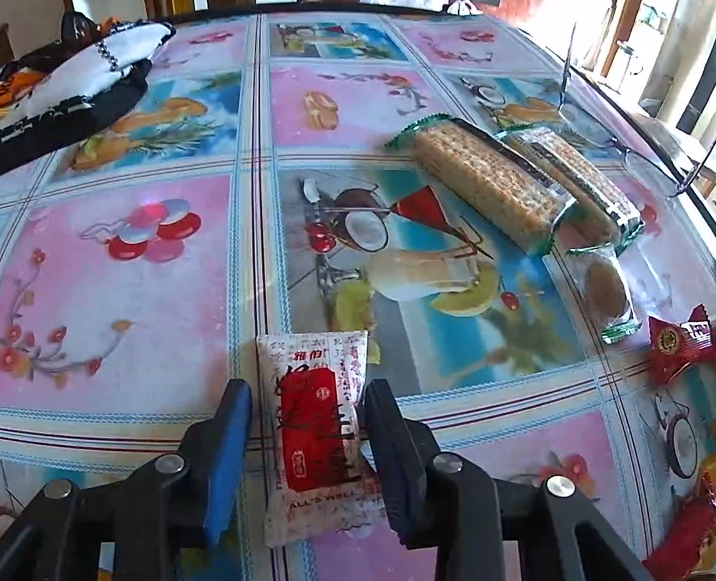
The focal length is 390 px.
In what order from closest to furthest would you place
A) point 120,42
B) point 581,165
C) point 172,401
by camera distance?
point 172,401, point 581,165, point 120,42

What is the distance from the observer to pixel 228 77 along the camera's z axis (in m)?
0.256

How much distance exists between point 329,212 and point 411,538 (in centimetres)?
14.3

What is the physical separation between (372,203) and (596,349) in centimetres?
13.0

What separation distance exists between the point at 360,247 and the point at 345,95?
0.146 m

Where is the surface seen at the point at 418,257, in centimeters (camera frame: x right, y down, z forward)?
(2.7, -1.5, 16.9)

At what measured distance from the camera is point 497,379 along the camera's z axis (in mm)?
140

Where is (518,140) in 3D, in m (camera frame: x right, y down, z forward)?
(0.101, -0.090, 0.208)

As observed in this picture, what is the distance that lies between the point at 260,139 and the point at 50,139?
0.511 ft

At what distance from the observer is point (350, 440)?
10.3cm

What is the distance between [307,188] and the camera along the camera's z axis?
0.185 m

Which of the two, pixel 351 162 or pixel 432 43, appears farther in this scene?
pixel 432 43

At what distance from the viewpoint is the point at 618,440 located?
5.08 inches

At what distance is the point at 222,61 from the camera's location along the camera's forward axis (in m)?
0.276

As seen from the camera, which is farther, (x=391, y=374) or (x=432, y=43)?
(x=432, y=43)

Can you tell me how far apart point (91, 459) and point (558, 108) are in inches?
15.40

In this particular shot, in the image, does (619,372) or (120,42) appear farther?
(120,42)

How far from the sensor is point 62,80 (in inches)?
7.48

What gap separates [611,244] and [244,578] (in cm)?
22.5

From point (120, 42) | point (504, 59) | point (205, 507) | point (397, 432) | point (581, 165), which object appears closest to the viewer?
point (205, 507)

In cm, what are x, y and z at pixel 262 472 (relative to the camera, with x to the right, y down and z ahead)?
(-2.9, 5.8, 11.0)

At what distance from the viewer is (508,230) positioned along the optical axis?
18.0cm

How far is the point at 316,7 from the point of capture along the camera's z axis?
38.9 centimetres
